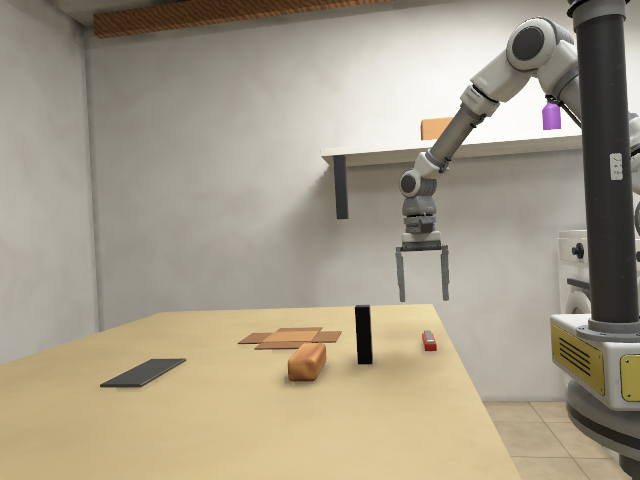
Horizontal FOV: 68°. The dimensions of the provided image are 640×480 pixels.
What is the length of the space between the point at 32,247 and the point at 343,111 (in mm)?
2035

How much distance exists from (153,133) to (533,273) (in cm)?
262.5

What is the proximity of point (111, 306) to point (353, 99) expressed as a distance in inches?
85.34

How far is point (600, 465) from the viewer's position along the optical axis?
2067 mm

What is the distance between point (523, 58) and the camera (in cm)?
80.4

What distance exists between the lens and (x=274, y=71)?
3.116 m

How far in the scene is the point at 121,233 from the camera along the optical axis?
3.300 meters

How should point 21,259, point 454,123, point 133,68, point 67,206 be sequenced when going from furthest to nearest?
1. point 133,68
2. point 67,206
3. point 21,259
4. point 454,123

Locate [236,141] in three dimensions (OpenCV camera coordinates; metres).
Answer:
(-0.554, -0.654, 3.162)

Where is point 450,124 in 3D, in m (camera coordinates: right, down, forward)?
(0.259, -0.229, 0.946)

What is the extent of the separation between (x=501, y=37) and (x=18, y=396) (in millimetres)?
3024

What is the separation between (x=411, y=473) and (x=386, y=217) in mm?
2575

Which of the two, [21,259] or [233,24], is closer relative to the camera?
[21,259]

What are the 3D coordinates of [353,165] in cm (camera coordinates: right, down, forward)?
(21.1, -47.0, 300.3)

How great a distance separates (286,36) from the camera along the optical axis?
3.102 metres

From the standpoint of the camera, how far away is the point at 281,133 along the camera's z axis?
10.210 feet

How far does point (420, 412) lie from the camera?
0.645m

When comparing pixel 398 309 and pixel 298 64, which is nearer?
pixel 398 309

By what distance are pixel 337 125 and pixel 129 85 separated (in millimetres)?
1481

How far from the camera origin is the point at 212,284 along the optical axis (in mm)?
3196

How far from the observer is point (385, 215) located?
3.008 metres

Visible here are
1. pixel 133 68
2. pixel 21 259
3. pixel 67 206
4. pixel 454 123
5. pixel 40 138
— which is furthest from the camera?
pixel 133 68
